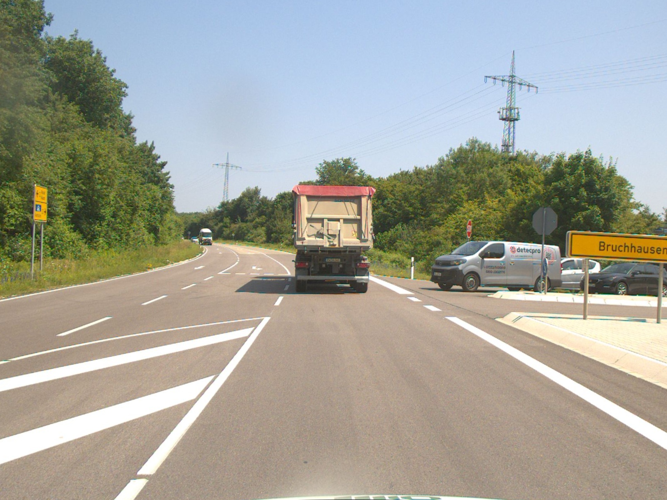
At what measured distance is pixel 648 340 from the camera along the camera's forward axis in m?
10.3

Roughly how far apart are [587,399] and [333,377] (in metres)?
2.83

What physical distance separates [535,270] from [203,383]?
20.1 metres

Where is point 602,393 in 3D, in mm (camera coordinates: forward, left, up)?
(7055, -2845, -1450)

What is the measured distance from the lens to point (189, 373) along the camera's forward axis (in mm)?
8157

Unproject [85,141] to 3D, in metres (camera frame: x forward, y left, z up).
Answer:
(46.28, 16.86, 7.03)

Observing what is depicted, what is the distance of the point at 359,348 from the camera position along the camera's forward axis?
10.2 metres

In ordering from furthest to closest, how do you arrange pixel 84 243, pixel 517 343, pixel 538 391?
1. pixel 84 243
2. pixel 517 343
3. pixel 538 391

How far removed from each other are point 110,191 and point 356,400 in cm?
4168

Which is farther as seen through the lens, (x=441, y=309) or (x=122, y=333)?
(x=441, y=309)

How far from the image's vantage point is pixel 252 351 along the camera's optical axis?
32.3ft

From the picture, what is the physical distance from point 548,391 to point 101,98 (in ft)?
218

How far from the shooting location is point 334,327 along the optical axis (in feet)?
41.4

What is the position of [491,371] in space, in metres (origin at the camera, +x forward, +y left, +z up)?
(8.34, -1.97, -1.44)

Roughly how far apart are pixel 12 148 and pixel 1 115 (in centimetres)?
207

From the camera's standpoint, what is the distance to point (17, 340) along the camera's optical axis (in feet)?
36.1

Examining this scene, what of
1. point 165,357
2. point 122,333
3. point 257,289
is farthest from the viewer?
point 257,289

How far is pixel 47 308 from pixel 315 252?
26.2 feet

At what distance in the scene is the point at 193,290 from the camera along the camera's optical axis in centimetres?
2291

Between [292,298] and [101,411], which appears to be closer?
[101,411]

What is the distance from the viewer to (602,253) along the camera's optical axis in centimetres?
1328

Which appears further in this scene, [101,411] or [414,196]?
[414,196]

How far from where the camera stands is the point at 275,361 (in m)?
8.90
